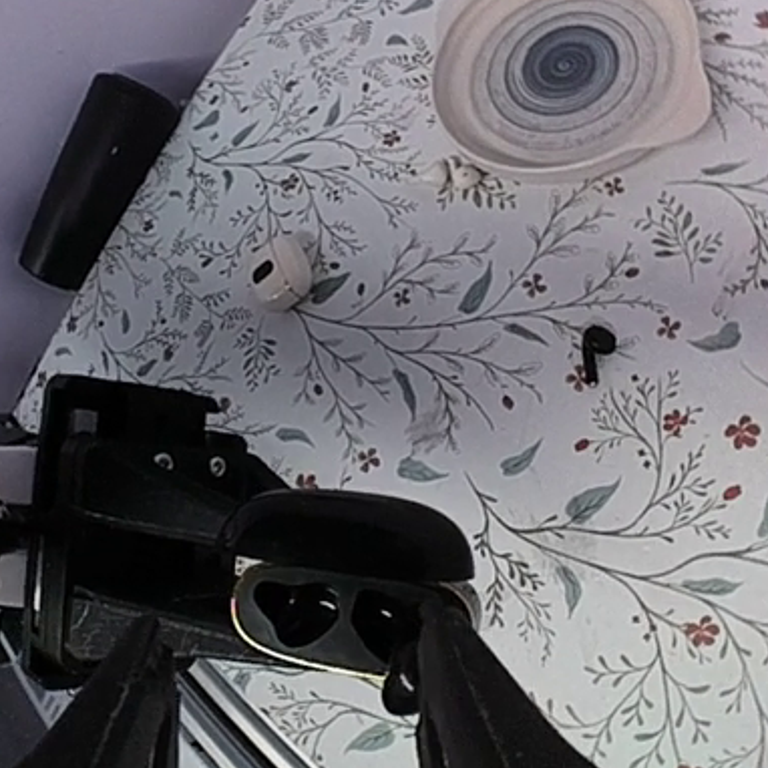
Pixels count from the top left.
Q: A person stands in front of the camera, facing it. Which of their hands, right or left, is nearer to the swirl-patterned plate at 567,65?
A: left
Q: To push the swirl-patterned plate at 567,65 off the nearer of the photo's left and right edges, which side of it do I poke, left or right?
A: left
